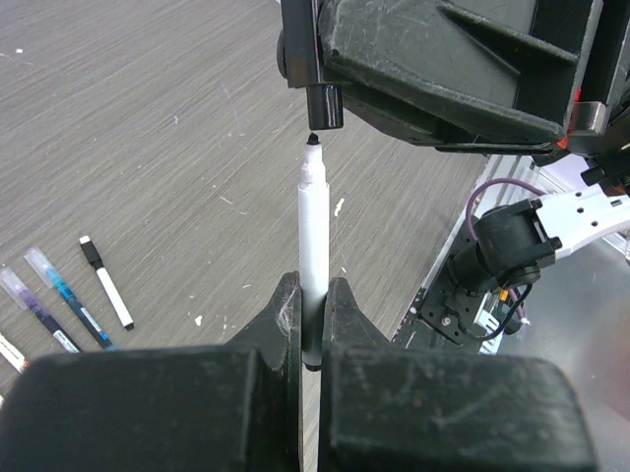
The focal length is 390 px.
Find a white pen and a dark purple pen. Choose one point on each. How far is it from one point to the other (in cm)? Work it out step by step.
White pen: pixel (93, 256), depth ≈ 39.6 cm
Dark purple pen: pixel (12, 284), depth ≈ 36.8 cm
Gap across the image ≈ 6.8 cm
Depth gap = 39.6 - 36.8 = 2.8 cm
Total distance = sqrt(gap across the image^2 + depth gap^2) = sqrt(6.8^2 + 2.8^2) = 7.4 cm
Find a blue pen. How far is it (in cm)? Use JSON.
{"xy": [35, 258], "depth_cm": 38.3}
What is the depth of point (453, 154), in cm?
64.7
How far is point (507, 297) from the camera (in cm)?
54.7
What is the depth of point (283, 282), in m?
0.127
